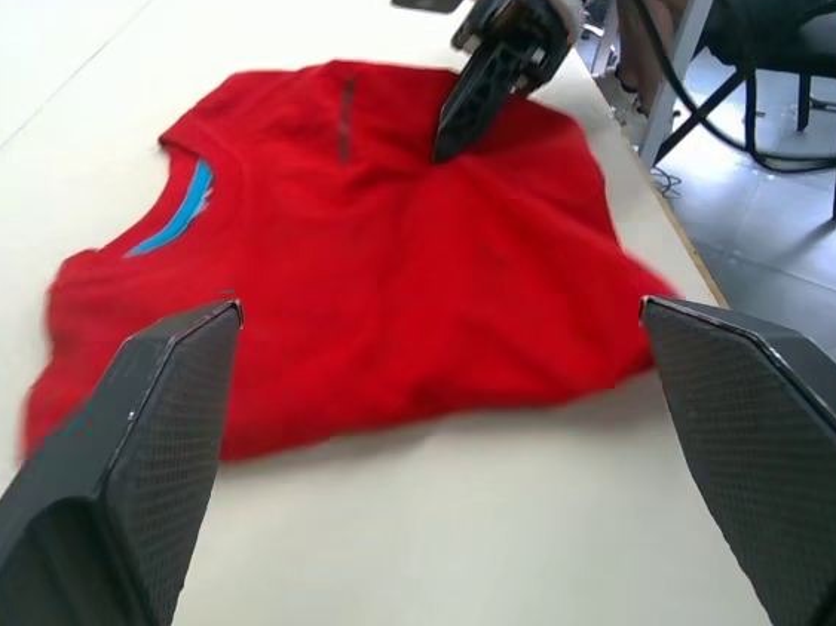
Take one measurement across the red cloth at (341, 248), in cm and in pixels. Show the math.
Actual span ≈ 25.8 cm
Edge pixels: (49, 300), (604, 202)
Apparent span = √((604 − 49)² + (300 − 202)²) = 564 px
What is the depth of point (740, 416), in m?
0.074
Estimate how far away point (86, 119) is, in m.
0.365
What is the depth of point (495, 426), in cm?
19.9
